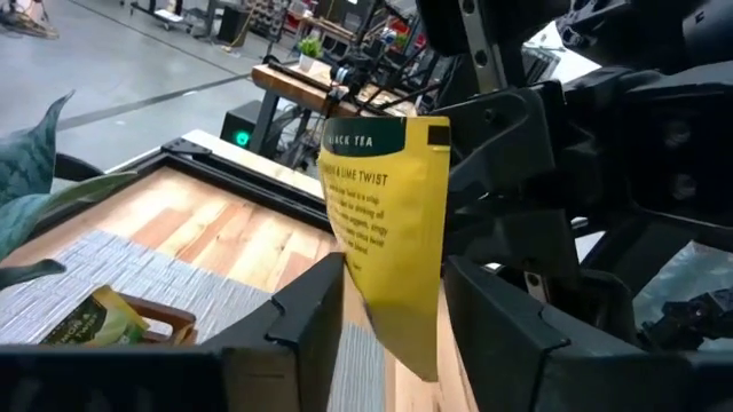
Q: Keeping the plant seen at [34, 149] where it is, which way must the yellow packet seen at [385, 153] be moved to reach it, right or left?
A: left
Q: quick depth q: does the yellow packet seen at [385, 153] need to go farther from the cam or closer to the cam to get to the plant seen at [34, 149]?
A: farther
